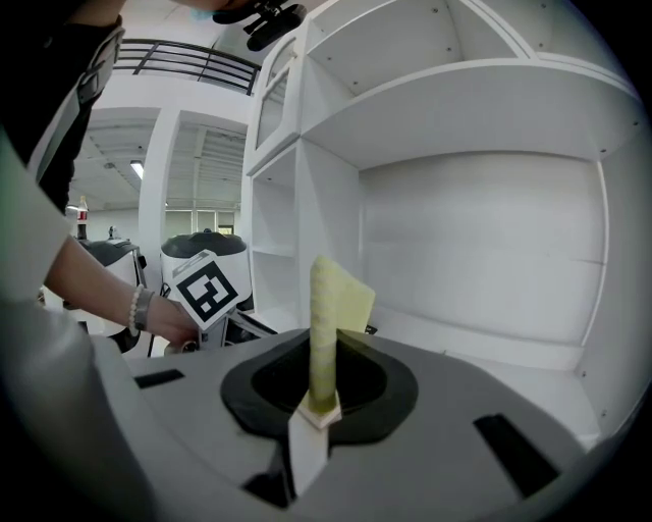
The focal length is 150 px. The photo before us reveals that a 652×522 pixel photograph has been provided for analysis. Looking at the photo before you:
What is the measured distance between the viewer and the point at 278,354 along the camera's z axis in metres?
0.066

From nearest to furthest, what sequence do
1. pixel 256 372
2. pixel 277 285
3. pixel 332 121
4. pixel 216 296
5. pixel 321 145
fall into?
pixel 256 372
pixel 216 296
pixel 332 121
pixel 321 145
pixel 277 285

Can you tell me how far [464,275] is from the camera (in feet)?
0.967

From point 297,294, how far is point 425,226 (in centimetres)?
35.7

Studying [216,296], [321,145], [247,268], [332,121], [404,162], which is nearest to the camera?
[216,296]

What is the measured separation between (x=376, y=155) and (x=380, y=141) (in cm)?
6.5

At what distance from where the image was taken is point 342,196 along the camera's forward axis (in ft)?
1.262

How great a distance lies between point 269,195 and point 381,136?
40.1 cm

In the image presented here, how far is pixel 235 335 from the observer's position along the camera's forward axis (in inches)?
6.56

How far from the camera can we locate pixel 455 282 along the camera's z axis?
30.9 centimetres

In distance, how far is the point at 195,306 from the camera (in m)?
0.130

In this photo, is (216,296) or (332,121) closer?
(216,296)

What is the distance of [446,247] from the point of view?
1.058 feet

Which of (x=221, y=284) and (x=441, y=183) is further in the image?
(x=441, y=183)

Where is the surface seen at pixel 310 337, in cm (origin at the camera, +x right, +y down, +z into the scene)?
(-1.0, 5.1, 8.9)

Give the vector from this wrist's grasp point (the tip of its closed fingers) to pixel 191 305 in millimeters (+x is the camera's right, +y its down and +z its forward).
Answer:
(-135, -2, 21)

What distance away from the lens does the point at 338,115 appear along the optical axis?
0.685ft

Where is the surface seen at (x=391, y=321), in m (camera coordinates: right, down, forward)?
(0.194, 0.191, 0.412)

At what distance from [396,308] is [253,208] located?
554 mm

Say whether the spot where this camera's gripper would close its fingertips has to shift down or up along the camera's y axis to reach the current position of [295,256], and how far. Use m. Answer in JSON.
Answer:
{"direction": "up", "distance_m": 0.054}

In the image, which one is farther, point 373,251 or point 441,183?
point 373,251

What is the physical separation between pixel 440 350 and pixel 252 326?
44.3 centimetres

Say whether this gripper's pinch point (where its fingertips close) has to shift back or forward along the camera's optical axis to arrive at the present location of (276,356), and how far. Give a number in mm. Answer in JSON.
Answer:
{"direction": "back", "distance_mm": 43}

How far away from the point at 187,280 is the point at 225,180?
14.465 feet

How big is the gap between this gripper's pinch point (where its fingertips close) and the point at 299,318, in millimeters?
241

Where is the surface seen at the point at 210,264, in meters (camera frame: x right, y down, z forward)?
(-0.132, 0.009, 0.152)

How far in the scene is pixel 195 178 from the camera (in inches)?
103.25
